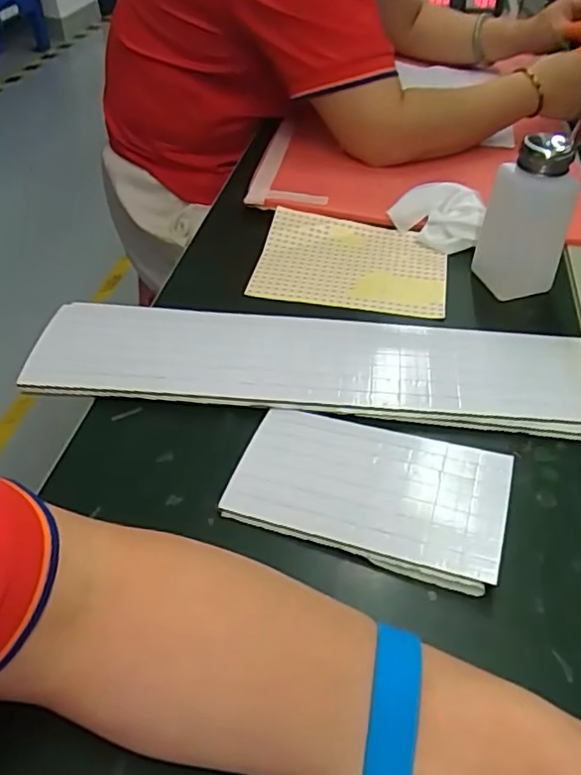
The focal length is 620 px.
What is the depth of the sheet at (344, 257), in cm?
56.2
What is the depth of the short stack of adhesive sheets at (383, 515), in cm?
37.5
